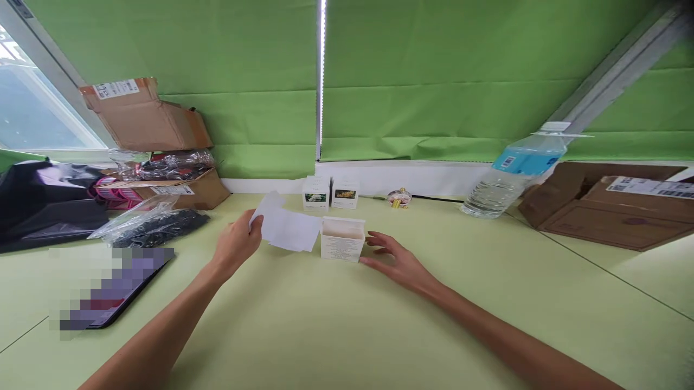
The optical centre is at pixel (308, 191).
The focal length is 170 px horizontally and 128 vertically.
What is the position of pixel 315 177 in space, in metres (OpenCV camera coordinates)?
(0.024, -0.061, 0.565)

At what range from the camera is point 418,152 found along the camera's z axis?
2.016ft

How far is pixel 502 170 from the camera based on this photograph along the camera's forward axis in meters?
0.406

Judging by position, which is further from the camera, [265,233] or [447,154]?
[447,154]

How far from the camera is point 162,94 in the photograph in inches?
20.46

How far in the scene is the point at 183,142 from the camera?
0.478 meters

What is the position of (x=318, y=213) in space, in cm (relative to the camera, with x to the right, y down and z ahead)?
(3.3, 9.4, 54.6)

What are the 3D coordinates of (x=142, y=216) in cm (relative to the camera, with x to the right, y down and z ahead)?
(-42.1, 8.4, 43.1)

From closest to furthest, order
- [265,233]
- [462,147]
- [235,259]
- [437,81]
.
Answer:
[235,259], [265,233], [437,81], [462,147]

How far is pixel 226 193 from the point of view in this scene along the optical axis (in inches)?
25.20

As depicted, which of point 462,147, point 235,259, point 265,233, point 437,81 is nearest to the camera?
point 235,259

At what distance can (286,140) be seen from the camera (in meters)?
0.550

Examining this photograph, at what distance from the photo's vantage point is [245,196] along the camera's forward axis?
66.3cm

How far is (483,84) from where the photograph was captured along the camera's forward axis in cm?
44.9

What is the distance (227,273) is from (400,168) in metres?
0.591

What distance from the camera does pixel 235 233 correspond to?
283 millimetres

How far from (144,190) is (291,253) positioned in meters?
0.558

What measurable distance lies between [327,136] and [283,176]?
0.796 feet

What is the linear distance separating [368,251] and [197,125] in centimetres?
66.1

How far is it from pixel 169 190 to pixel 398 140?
77.1 cm

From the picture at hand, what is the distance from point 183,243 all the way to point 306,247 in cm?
32.8

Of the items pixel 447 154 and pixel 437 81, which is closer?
pixel 437 81

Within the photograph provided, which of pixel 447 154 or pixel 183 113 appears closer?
pixel 183 113
